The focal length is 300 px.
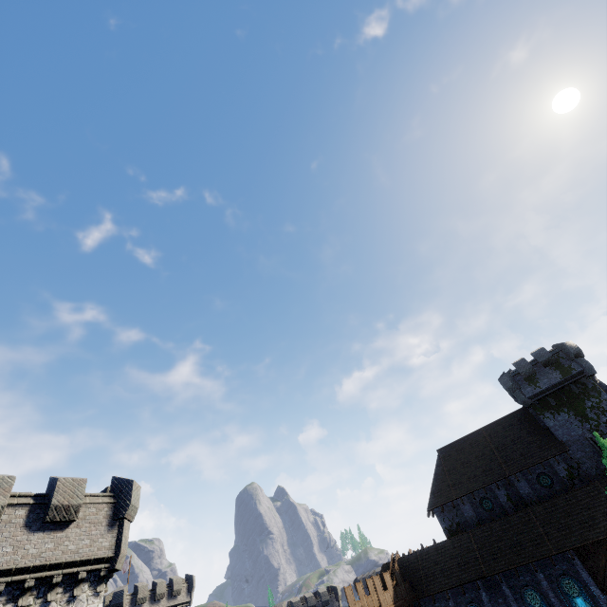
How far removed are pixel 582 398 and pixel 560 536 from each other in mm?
12632

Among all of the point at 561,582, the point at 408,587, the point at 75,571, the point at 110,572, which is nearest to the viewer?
the point at 75,571

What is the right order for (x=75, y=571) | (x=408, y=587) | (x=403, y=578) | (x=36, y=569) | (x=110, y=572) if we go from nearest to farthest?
(x=36, y=569), (x=75, y=571), (x=110, y=572), (x=408, y=587), (x=403, y=578)

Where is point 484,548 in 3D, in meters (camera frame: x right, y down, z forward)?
(16.70, 22.66, 28.05)

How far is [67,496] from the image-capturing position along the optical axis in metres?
15.0

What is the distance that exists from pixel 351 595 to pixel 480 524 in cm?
1453

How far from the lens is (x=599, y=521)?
24.1m

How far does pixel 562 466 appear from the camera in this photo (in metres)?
28.6

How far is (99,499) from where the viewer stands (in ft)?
53.3

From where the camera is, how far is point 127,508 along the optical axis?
1652cm

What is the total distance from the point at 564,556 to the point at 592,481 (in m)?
7.10

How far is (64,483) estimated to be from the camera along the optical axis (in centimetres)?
1518

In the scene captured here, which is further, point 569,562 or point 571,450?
point 571,450

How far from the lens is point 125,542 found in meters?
16.1

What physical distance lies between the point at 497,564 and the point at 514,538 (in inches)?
107

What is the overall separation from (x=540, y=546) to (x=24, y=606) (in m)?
34.8

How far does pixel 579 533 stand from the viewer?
2442 cm

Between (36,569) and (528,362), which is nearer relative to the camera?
(36,569)

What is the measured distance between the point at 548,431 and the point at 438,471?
1250 centimetres

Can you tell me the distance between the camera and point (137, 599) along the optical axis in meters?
39.2

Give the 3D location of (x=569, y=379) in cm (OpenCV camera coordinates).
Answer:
(2691, 772, 3070)

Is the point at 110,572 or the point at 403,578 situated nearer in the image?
the point at 110,572

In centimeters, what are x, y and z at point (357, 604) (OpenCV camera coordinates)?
(476, 2677, 2698)
